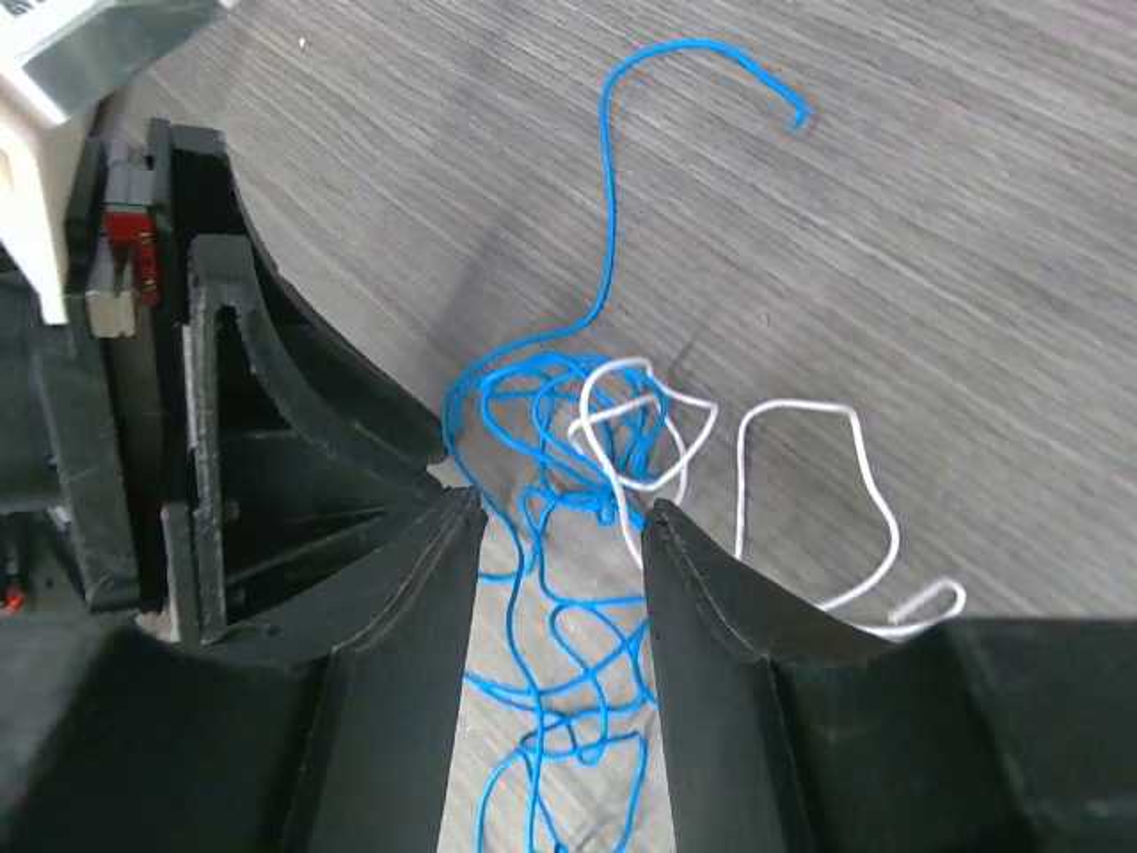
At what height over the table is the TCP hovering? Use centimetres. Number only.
6.9
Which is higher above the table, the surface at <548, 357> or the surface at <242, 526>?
surface at <242, 526>
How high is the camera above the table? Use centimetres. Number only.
19.8
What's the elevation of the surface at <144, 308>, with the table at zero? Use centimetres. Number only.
11.9
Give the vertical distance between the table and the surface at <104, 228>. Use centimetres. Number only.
12.6
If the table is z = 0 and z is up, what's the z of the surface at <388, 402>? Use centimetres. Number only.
3.2
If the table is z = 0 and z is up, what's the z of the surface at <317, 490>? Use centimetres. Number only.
7.7
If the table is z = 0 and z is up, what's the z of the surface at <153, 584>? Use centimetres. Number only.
10.7
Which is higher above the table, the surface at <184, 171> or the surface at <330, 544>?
surface at <184, 171>
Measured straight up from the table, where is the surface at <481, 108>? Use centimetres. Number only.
0.0
